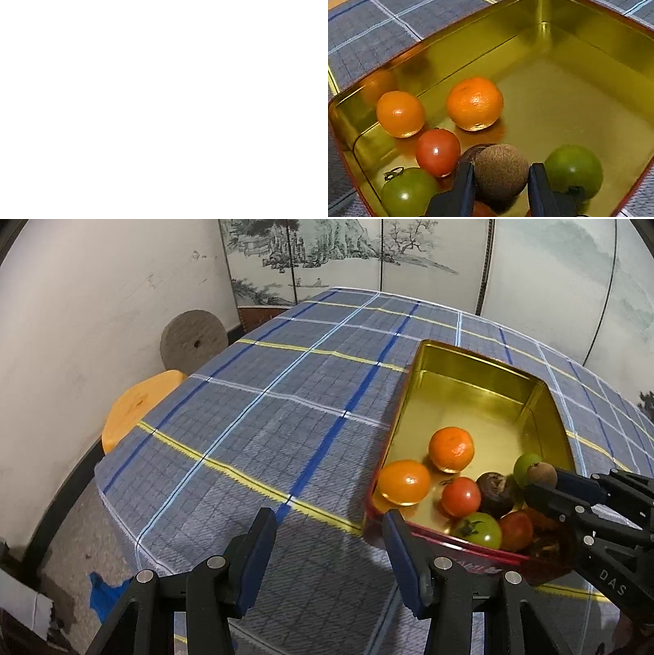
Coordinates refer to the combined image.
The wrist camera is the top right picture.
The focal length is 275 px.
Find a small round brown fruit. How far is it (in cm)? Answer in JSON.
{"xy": [502, 171], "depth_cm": 10.9}
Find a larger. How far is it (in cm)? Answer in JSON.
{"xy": [475, 103], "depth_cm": 18.3}
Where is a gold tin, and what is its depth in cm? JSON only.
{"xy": [635, 52], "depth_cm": 22.3}
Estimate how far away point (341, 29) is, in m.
0.34
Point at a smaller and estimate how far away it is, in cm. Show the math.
Position in the image: (400, 113)
Endpoints: (400, 91), (400, 139)
Size in the image = 139 - 91 = 48 px
Physical size ≈ 3.5 cm
Depth = focal length × physical size / size in the image = 275 × 3.5 / 48 = 20.1 cm
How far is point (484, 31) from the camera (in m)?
0.24
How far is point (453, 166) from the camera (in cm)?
16.7
